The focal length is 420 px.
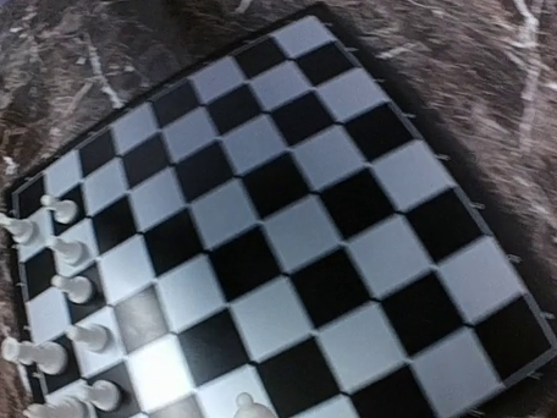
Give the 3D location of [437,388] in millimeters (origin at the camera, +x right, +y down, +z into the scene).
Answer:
(69, 76, 160)

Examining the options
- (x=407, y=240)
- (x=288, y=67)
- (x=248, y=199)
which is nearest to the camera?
(x=407, y=240)

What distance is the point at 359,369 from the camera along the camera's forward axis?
0.564ft

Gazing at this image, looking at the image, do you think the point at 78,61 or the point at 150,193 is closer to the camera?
the point at 150,193

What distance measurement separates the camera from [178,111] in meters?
0.263

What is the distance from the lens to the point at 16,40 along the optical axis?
1.393 feet

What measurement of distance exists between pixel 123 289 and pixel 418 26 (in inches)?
10.19

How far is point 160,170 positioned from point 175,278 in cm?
7.0

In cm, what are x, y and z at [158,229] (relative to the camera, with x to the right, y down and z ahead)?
(-6.7, 1.1, 22.8)

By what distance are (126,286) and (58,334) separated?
0.056 metres

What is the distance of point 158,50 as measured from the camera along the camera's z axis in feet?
1.064

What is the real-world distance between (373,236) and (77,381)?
178 mm

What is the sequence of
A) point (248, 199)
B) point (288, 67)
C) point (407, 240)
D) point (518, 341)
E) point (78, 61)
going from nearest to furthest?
point (518, 341), point (407, 240), point (248, 199), point (288, 67), point (78, 61)

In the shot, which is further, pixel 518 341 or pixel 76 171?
pixel 76 171

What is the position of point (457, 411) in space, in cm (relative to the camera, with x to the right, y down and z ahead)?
(7.7, 8.6, 15.4)

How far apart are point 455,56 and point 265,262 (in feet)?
0.604

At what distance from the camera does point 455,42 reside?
0.256m

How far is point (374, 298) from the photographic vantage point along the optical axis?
0.603 feet

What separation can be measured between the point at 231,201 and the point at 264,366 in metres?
0.088

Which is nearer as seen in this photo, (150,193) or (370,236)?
(370,236)

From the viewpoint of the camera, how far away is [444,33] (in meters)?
0.261

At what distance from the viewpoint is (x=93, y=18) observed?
0.383 m

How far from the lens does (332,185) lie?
8.38 inches
